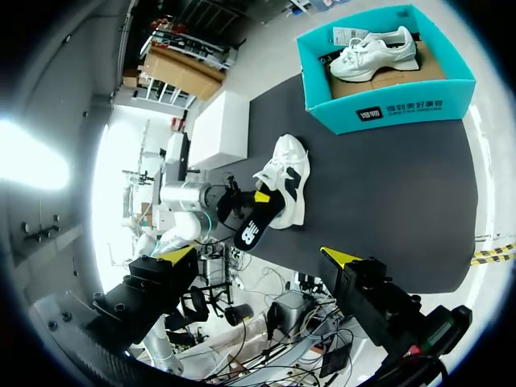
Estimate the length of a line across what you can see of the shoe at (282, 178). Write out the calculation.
Physical size ≈ 24.6 cm
Opposite edges: (275, 144), (292, 223)
Apparent size = √((292 − 275)² + (223 − 144)²) = 81 px
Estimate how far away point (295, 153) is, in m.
0.478
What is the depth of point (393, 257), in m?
0.284
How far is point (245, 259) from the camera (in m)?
1.893
